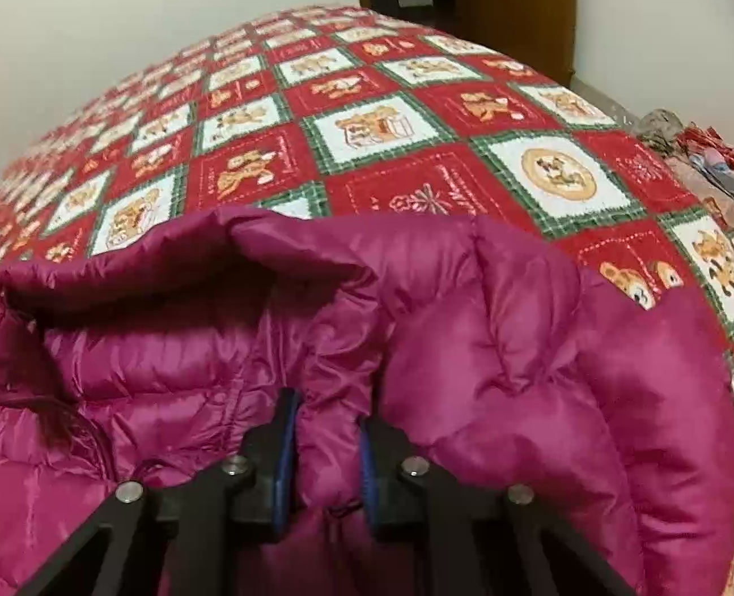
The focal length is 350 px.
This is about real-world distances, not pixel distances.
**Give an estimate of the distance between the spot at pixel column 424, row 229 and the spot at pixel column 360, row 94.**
19.4 centimeters

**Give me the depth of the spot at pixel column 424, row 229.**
15.6 centimeters

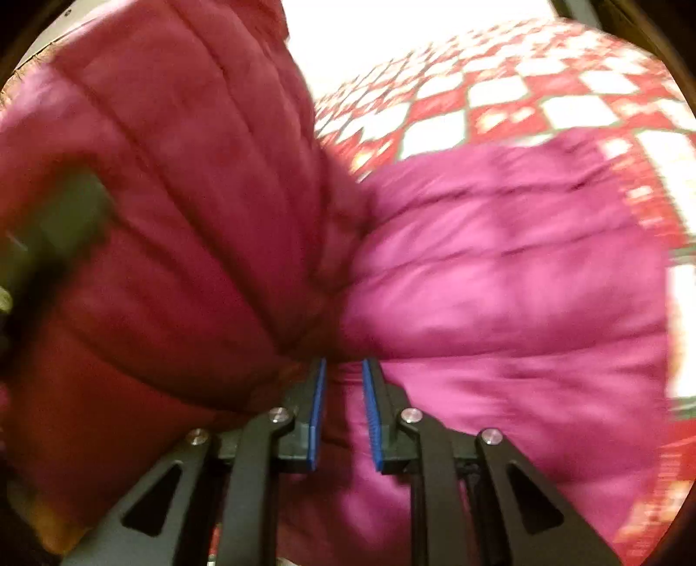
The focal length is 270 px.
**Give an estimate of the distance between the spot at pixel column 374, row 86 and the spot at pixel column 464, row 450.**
73.0 centimeters

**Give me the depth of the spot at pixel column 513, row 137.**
16.6 centimeters

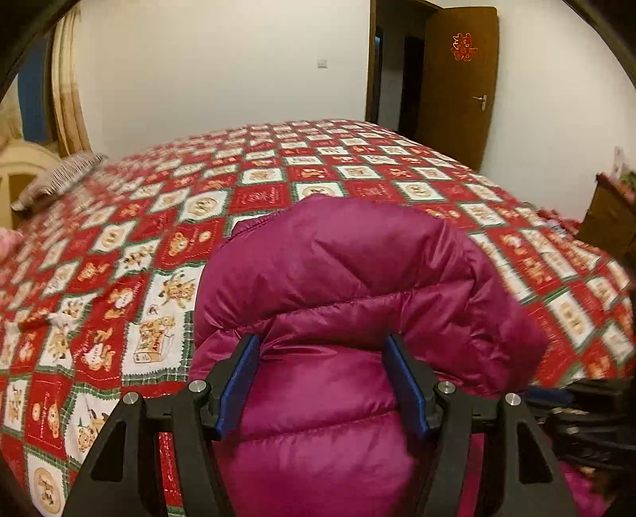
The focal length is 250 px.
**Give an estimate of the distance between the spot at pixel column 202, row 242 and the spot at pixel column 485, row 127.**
234.4 centimeters

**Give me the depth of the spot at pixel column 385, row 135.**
80.7 centimeters

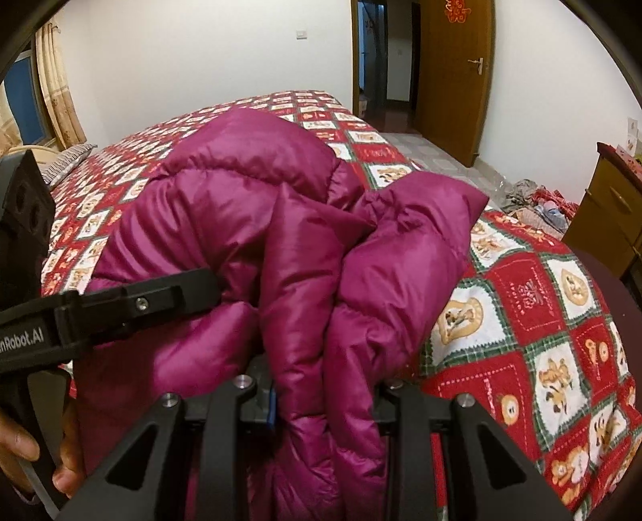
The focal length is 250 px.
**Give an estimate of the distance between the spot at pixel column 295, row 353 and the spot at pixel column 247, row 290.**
4.0 centimeters

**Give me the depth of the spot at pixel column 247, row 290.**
10.6 centimeters

